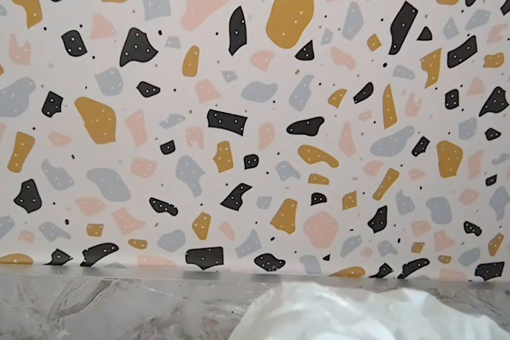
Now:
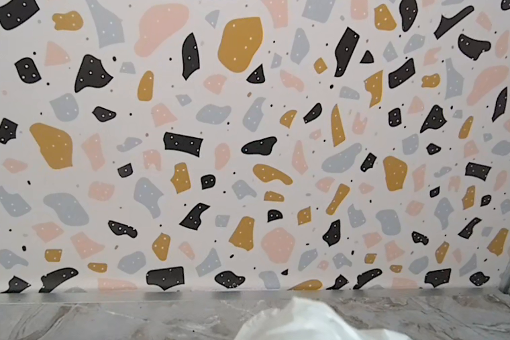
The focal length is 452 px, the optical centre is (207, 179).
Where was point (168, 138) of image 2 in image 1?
[211, 115]
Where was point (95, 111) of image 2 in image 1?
[139, 86]
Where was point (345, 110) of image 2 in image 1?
[398, 90]
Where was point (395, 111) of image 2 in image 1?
[453, 93]
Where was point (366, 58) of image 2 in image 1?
[424, 35]
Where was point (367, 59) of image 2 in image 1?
[425, 36]
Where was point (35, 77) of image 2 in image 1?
[81, 50]
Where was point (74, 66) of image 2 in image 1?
[120, 39]
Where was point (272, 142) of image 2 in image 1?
[319, 122]
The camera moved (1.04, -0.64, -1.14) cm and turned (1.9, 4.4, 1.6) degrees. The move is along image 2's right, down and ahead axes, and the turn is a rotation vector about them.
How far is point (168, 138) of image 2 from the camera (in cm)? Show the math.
Same point in image 1: (211, 115)
Lens distortion: small
Without the rotation = (211, 115) rotated by (-1.9, -4.4, -1.6) degrees = (175, 130)
Shift in y = 130 - 138 = -8 px, too small to triangulate
Estimated depth ≈ 57.9 cm
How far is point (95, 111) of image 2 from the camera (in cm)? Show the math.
Same point in image 1: (139, 86)
Lens distortion: small, but non-square pixels can throw off triangulation
Estimated depth ≈ 53.9 cm
